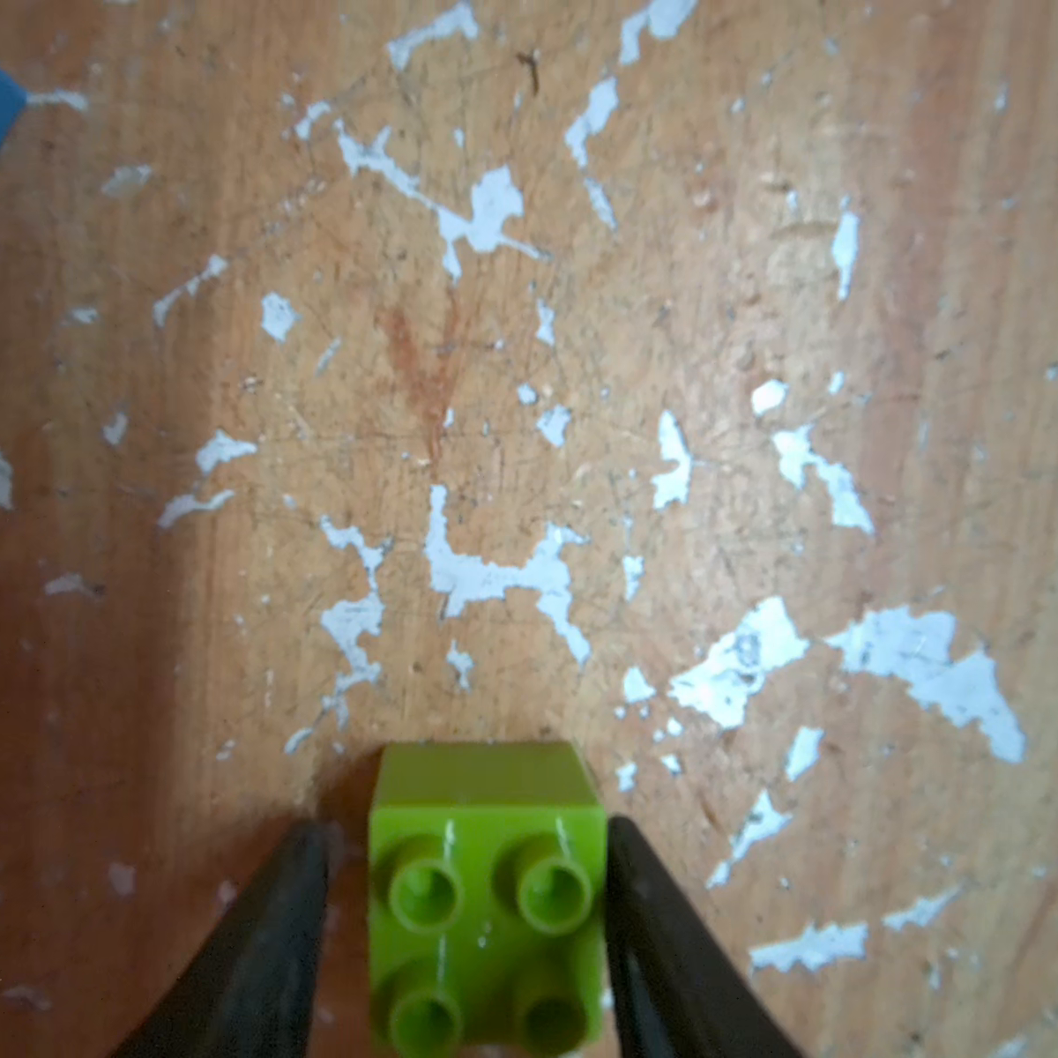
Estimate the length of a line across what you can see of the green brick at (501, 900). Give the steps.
True span ≈ 3.1 cm
Edges: (368, 900), (601, 900)
Span in pixels = 601 - 368 = 233 px
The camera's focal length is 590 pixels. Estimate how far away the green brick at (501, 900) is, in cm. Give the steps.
Depth = focal length × true span / span in pixels = 590 × 3.1 / 233 = 7.8 cm
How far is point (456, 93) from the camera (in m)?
0.090
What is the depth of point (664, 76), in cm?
9.1
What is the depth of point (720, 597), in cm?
9.6
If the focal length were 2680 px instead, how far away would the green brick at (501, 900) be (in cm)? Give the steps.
Depth = focal length × true span / span in pixels = 2680 × 3.1 / 233 = 35.7 cm
